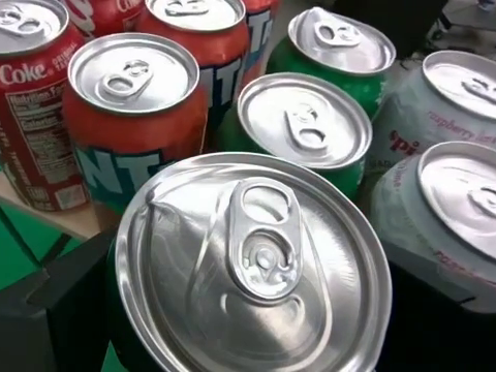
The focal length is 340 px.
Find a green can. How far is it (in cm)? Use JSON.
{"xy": [296, 120], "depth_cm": 12.9}
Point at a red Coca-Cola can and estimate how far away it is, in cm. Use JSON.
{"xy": [102, 17], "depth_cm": 18.2}
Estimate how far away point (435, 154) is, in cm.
13.1
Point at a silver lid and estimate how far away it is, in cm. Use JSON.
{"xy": [252, 270], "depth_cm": 7.0}
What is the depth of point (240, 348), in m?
0.066
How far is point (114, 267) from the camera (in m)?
0.078
